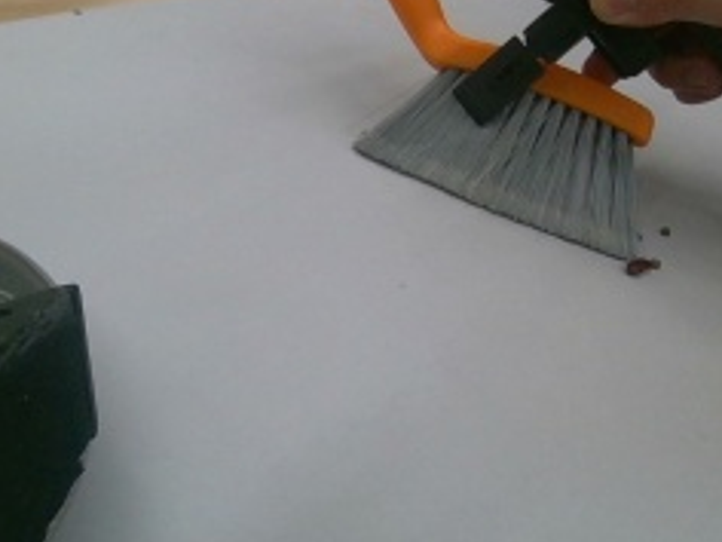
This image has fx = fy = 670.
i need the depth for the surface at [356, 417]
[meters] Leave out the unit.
0.214
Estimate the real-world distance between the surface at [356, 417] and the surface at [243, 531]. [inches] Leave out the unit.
2.1
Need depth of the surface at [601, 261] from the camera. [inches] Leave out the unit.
12.3
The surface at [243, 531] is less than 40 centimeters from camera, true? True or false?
true
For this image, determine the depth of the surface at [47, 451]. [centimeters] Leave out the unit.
7.7
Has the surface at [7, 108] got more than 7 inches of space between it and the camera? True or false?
true
